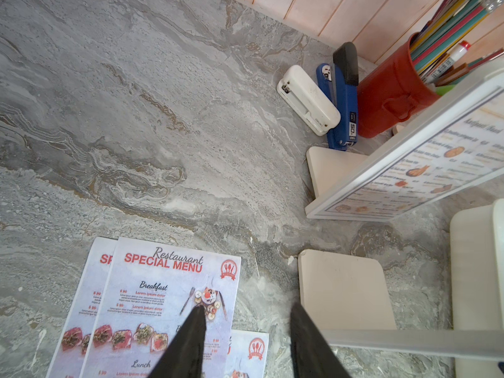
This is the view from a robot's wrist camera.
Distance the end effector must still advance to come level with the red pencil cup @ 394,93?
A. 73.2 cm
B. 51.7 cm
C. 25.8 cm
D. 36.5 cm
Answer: C.
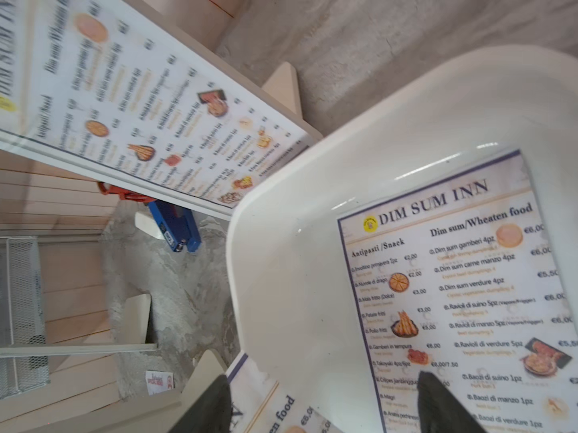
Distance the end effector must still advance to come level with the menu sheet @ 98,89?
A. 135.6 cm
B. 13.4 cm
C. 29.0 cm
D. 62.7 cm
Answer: B.
